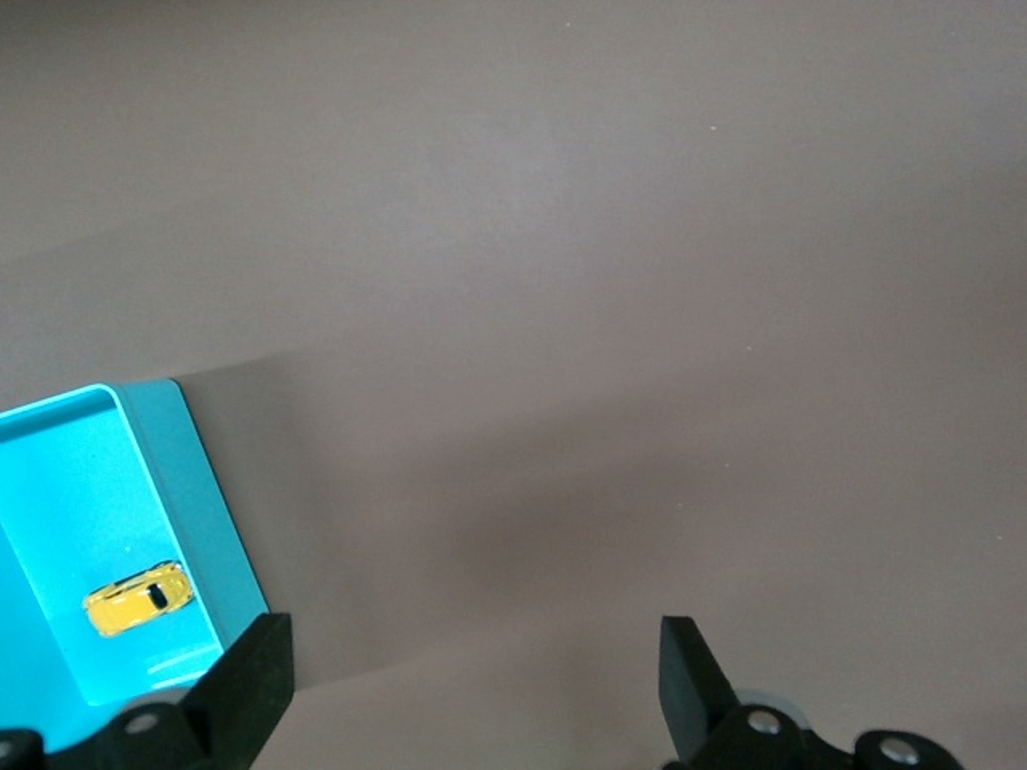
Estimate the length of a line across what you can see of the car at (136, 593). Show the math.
Real span ≈ 4.6 cm
Edge pixels: (130, 577), (148, 621)
Span in the image = √((148 - 130)² + (621 - 577)²) = 48 px
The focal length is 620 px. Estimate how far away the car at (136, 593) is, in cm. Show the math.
Depth = focal length × real span / span in the image = 620 × 4.6 / 48 = 59.4 cm
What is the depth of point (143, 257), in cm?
56.8
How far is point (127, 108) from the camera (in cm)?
54.6
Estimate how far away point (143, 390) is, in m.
0.53
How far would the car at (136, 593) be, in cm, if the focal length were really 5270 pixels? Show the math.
Depth = focal length × real span / span in the image = 5270 × 4.6 / 48 = 505.0 cm
